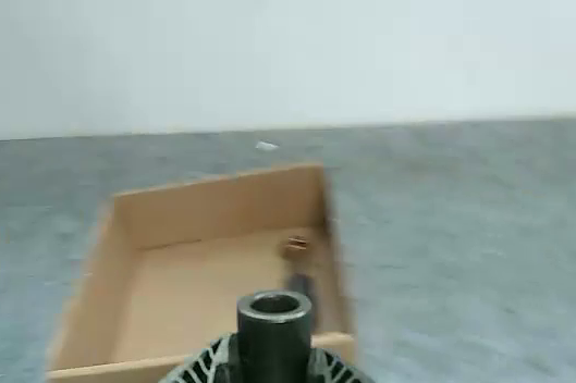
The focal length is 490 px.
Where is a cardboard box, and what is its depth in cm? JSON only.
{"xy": [181, 249], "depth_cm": 37.5}
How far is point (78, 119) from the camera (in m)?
0.532
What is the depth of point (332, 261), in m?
0.338
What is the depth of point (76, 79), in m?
0.496
